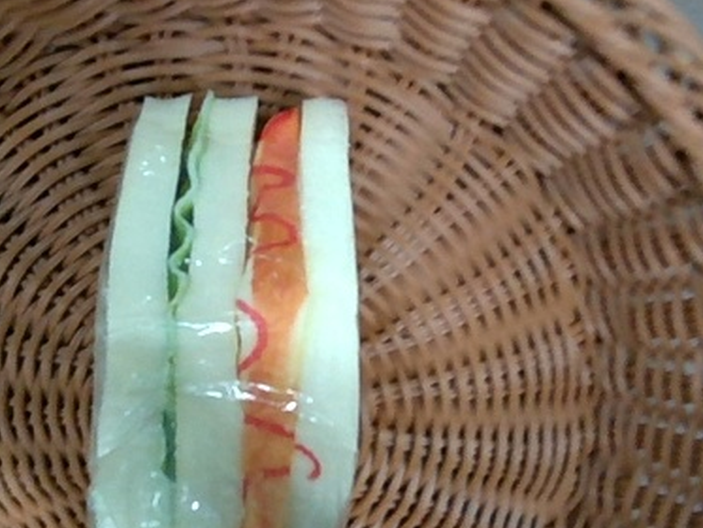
- The sandwich at x=228, y=406 is how far from the camera? Roughly is fine.
- 14 centimetres
- Tell me the distance from the viewpoint to the point at x=294, y=323. Roughly is fine.
- 14 centimetres
- quick q: the point at x=300, y=140 under 10 centimetres from the cam? True or false?
- false
- What's the z-distance of the point at x=191, y=329 from the camera? Roughly is fine.
- 14 centimetres
- Give me the depth of the point at x=78, y=14. Roughly is fine.
- 18 centimetres
